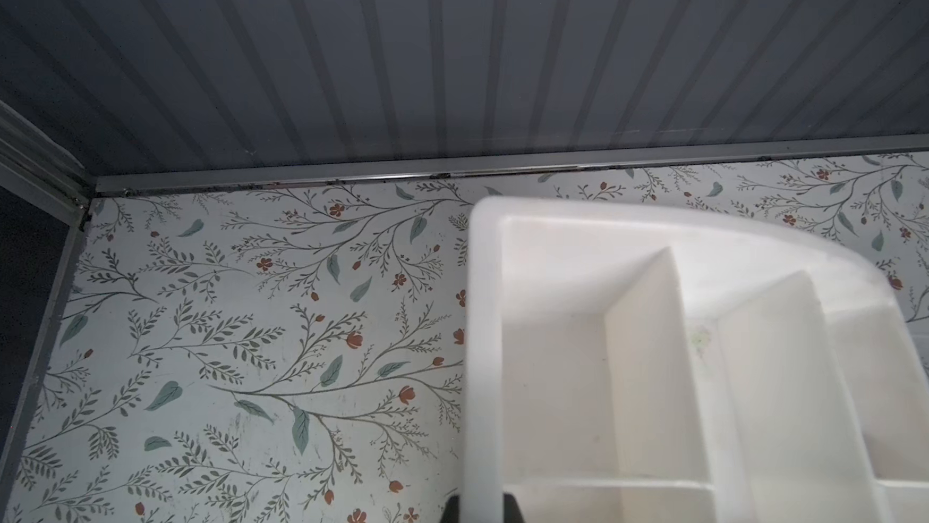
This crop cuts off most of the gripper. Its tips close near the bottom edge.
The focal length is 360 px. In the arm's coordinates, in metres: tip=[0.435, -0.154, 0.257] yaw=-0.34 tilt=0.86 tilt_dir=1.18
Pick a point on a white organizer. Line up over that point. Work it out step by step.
White organizer: pixel (674, 477)
Where the gripper would land: (478, 509)
Offset right in the image: about 0.074 m
Offset up in the image: about 0.006 m
Image right, in the arm's axes = (cos(yaw), sin(yaw)) = (cos(-0.34), sin(-0.34)) = (0.943, -0.333)
Image up, in the arm's axes = (-sin(yaw), cos(yaw)) = (0.333, 0.943)
Move = offset right * image right + offset up * image up = 0.074 * (0.943, -0.333) + 0.006 * (0.333, 0.943) = (0.072, -0.019) m
Target = tip + move = (0.435, -0.154) + (0.072, -0.019) = (0.507, -0.173) m
Distance to move = sqrt(0.072^2 + (-0.019)^2) = 0.074 m
Lined up before moving (within 0.02 m)? 0.074 >= 0.02, so no
